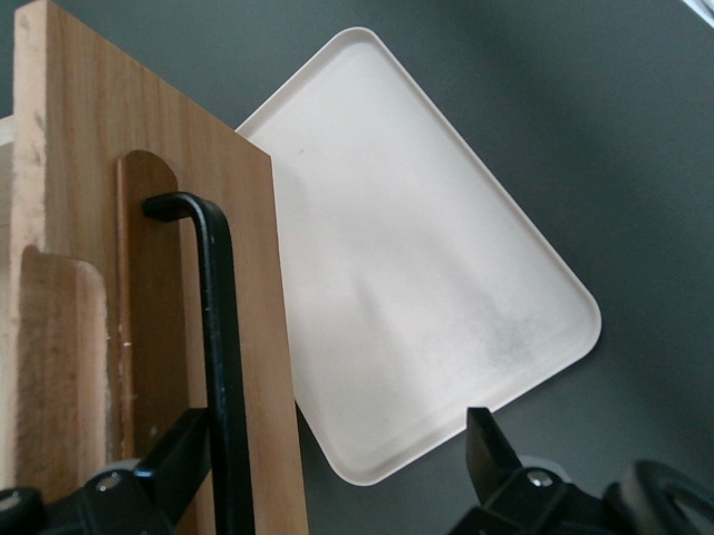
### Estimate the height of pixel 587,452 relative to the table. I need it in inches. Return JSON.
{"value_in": 0.0}

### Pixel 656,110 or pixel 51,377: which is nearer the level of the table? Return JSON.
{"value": "pixel 656,110"}

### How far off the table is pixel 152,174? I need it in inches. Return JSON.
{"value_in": 10.2}

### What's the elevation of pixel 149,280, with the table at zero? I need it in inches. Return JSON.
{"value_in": 10.4}

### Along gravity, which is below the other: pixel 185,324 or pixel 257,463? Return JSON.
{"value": "pixel 257,463"}

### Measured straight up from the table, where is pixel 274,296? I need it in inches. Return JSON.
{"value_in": 6.8}

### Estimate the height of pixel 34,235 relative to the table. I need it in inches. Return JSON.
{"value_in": 11.8}

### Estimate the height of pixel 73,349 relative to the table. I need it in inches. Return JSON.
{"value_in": 11.4}

